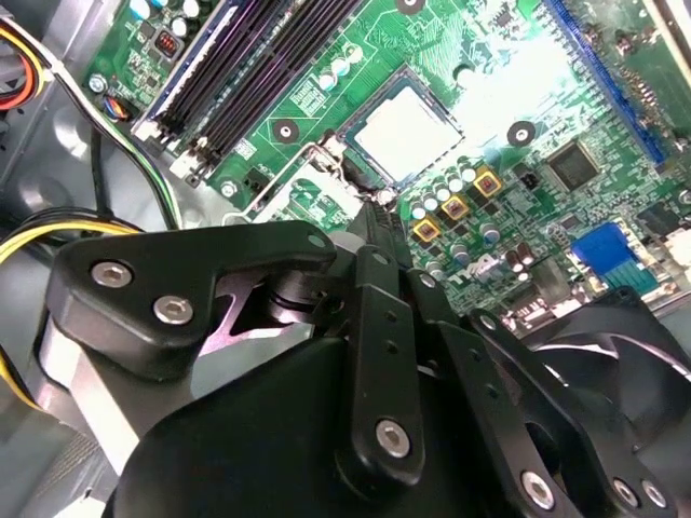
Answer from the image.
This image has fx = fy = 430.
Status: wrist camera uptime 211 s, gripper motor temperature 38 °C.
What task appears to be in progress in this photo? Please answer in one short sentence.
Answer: The robot appears to be working at the processor socket of a computer.
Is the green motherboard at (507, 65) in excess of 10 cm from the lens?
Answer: Yep
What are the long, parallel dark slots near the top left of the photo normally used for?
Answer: Holding memory modules
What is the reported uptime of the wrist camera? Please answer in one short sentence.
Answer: The reported uptime of the wrist camera is 211 s.
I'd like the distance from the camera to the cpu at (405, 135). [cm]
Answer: ~18.8 cm
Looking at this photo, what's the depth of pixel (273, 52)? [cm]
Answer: ~17.3 cm
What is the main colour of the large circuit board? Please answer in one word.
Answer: Green
